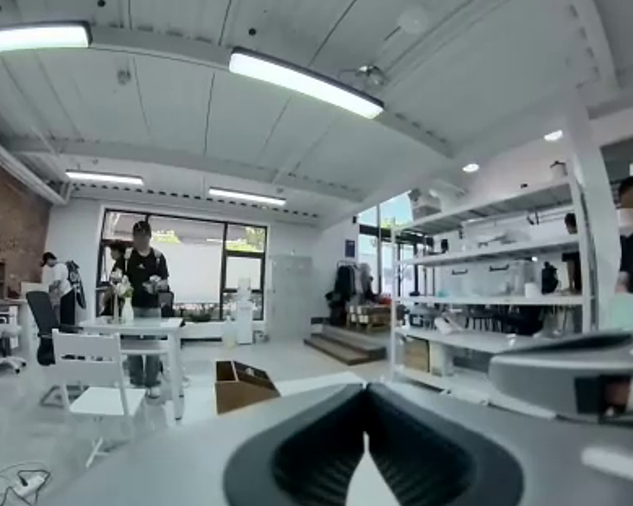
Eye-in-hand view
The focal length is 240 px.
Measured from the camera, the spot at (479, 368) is 2.0m away.
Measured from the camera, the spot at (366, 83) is 1.9m away.
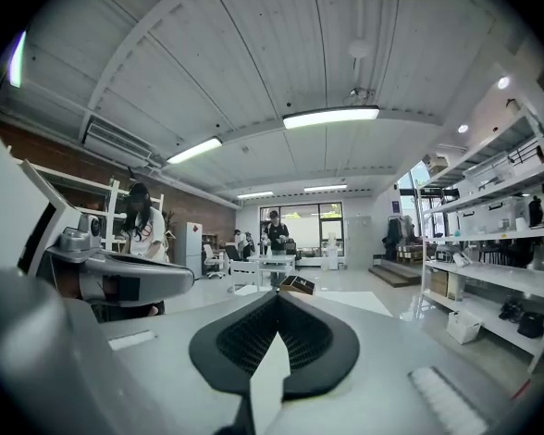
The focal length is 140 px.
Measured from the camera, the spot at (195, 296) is 2.2m away.
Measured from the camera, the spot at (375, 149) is 2.3m away.
